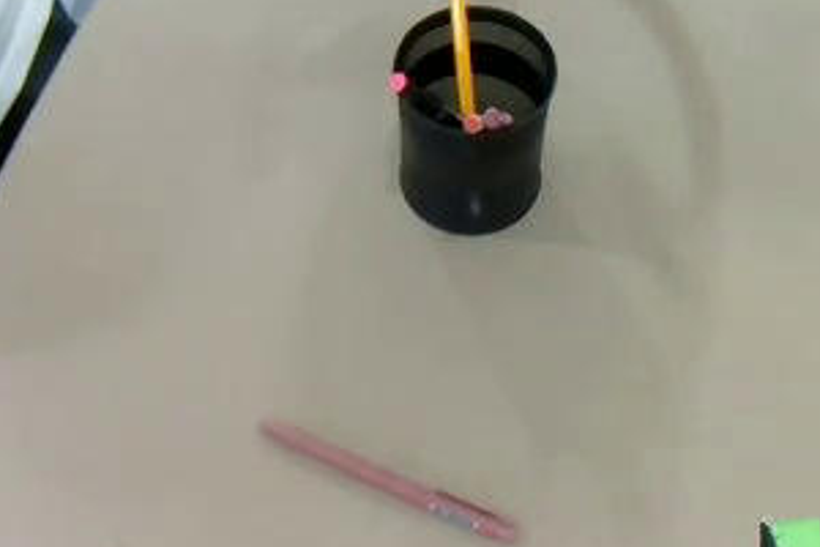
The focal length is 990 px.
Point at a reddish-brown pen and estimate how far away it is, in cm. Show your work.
Position in the image: (392, 479)
Edges: (261, 427), (517, 537)
Size in pixels = √((517 − 261)² + (537 − 427)²) = 279 px
Real size ≈ 14.3 cm
Depth = focal length × real size ÷ size in pixels = 990 × 14.3 ÷ 279 = 50.7 cm
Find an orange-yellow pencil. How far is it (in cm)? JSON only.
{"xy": [457, 1], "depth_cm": 47.9}
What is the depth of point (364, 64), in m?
0.613
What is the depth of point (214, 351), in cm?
52.4
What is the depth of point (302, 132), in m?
0.588
